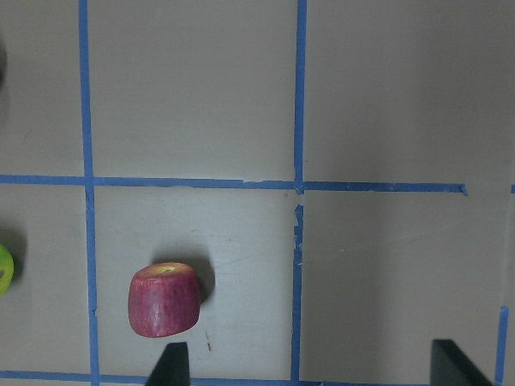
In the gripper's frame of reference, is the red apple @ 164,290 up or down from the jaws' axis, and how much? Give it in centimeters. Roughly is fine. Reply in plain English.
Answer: The up/down move of the end effector in its own frame that lines it up with the red apple @ 164,290 is 5 centimeters down.
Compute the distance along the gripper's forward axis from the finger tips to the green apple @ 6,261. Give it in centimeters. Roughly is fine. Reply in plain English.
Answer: In the pointing direction, the distance still to close between the jaws and the green apple @ 6,261 is 28 centimeters.
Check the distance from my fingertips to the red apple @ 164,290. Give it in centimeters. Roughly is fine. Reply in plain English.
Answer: The gap between the jaw tips and the red apple @ 164,290 is about 27 centimeters.
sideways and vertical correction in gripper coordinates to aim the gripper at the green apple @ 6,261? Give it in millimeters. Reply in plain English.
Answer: Aligning the claw with the green apple @ 6,261 in the end effector's frame takes 317 millimeters to the left and 36 millimeters down.
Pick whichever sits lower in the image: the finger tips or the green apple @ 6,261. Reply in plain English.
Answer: In the image, the finger tips appear lower than the green apple @ 6,261.
